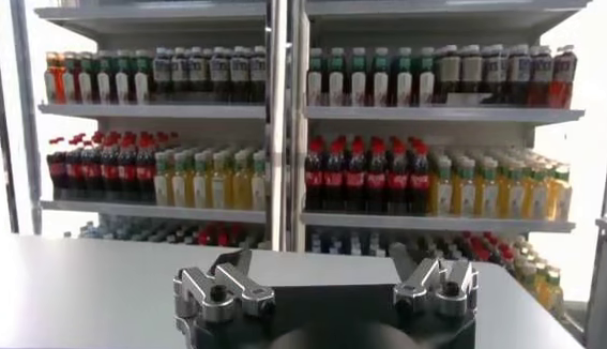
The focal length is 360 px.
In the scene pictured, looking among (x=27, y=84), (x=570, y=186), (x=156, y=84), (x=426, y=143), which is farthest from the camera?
(x=27, y=84)

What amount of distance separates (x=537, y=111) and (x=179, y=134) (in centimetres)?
138.4

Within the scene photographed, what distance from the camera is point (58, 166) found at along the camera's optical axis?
1.35 m

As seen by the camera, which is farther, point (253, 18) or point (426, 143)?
point (426, 143)

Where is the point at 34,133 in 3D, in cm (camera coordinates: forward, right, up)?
(204.6, -152.2, 23.3)

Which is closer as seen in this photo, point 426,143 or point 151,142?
point 151,142

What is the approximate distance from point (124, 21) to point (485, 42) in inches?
54.41

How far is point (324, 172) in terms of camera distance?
1212mm

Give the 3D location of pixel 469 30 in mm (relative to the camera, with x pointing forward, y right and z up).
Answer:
(1331, 633, 548)

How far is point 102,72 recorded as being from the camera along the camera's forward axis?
4.280ft

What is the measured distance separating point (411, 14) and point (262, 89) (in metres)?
0.55

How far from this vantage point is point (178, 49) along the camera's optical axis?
1.26 metres

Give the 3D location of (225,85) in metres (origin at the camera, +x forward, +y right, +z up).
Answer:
(1.260, -0.274, 0.314)

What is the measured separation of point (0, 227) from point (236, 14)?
2076 mm

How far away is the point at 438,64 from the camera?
1.14m

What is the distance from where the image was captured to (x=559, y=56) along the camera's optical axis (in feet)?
3.51

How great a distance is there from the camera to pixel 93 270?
2.021ft

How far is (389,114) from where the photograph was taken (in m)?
1.15

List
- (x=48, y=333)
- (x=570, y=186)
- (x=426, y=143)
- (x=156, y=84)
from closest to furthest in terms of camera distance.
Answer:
(x=48, y=333) < (x=570, y=186) < (x=156, y=84) < (x=426, y=143)

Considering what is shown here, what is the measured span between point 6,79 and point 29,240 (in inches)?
70.58

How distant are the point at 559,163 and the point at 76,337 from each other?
1324 millimetres

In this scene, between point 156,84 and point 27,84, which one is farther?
point 27,84

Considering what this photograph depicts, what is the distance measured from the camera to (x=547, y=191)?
1.10m
